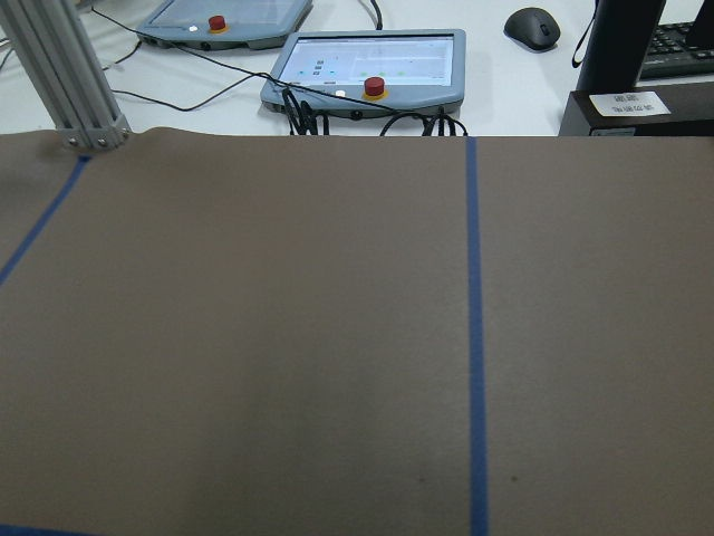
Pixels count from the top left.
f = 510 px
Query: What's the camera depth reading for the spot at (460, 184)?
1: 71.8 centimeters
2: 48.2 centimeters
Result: 2
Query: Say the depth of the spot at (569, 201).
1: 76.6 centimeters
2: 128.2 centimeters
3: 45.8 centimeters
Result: 3
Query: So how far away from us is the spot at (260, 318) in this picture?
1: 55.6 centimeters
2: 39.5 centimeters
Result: 2
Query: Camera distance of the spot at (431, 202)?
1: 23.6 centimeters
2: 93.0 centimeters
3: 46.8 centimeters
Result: 3
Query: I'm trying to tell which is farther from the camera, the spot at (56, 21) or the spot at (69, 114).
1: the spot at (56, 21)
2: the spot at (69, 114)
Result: 2
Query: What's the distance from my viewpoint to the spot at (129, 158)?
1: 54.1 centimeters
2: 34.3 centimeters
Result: 1
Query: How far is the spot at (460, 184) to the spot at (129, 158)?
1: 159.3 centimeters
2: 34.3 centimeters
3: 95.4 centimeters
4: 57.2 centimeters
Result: 2
